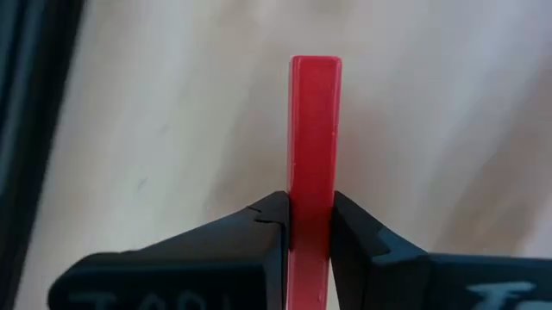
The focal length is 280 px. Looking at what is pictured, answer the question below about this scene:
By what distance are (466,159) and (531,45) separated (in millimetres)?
48

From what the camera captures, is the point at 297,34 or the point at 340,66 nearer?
the point at 340,66

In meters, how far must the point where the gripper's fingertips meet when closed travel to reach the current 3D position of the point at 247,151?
0.04

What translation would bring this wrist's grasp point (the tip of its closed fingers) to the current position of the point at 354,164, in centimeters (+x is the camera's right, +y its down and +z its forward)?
(2.3, -1.6, 1.3)

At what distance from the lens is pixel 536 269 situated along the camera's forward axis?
0.113ft

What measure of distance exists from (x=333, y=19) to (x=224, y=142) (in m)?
0.07

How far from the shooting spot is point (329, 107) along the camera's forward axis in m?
0.08

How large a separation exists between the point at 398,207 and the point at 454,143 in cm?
3.5

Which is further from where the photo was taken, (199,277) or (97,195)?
(97,195)

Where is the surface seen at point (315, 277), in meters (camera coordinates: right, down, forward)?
(0.012, 0.040, 0.094)

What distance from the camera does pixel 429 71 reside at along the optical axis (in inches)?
4.44

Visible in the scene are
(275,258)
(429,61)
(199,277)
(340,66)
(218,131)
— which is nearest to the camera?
(199,277)

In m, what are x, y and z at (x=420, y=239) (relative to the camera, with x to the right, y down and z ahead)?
(0.061, 0.035, 0.120)

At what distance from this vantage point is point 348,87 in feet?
0.39

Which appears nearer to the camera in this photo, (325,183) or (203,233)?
(203,233)

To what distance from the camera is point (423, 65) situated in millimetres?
113

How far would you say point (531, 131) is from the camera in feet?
0.35

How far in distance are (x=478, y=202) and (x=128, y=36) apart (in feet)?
0.58

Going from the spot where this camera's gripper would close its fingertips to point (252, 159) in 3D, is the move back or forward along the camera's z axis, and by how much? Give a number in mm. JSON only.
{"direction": "forward", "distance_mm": 23}

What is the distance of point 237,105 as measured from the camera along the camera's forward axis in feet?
0.43

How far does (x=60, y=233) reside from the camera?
0.530ft

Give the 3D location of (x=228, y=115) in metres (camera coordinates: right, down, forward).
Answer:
(-0.024, -0.020, 0.132)

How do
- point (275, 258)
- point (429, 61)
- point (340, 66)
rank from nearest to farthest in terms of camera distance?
point (275, 258)
point (340, 66)
point (429, 61)

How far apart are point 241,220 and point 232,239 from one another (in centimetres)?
1.3

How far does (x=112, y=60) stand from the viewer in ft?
0.47

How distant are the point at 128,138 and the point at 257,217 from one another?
106 mm

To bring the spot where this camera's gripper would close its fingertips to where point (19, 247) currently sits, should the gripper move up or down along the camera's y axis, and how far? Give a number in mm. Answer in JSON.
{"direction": "down", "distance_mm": 34}
